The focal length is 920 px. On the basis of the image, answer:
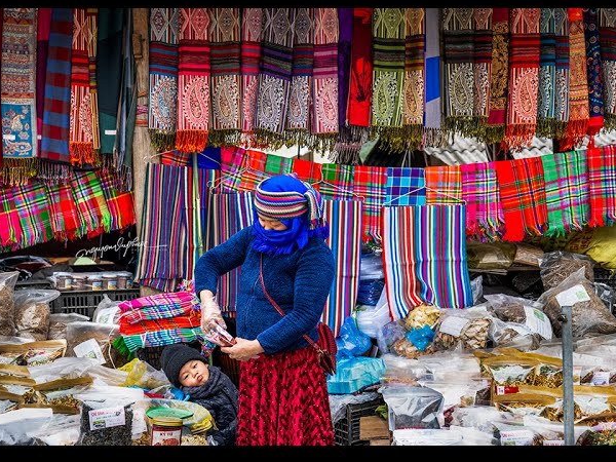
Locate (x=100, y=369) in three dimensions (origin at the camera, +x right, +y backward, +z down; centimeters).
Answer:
(-107, -472, 71)

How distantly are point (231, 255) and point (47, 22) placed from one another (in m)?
2.34

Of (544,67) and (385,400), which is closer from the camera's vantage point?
(385,400)

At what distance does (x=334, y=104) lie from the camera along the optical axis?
548 cm

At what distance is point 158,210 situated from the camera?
547 cm

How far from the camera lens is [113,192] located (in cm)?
565

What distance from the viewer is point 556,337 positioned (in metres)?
5.71

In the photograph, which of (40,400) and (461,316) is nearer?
(40,400)

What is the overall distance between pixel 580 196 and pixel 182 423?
10.3 ft

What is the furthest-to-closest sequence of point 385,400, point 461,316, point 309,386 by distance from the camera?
point 461,316 → point 385,400 → point 309,386

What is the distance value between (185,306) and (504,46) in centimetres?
249

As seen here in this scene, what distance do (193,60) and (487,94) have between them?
5.84ft

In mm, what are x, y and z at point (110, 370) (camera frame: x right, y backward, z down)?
(-1023, -4751, 720)

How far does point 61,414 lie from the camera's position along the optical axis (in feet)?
13.7

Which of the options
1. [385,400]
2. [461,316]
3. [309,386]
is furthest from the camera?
[461,316]

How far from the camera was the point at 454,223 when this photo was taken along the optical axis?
5831mm

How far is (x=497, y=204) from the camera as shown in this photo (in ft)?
19.5

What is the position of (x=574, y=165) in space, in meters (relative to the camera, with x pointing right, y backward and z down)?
(1.73, -5.94, -0.42)

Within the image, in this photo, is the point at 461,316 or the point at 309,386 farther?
the point at 461,316

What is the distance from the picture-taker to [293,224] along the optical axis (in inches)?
139

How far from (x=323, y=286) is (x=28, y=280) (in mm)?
2815

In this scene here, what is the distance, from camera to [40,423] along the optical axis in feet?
12.9

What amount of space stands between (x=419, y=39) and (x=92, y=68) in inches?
76.7
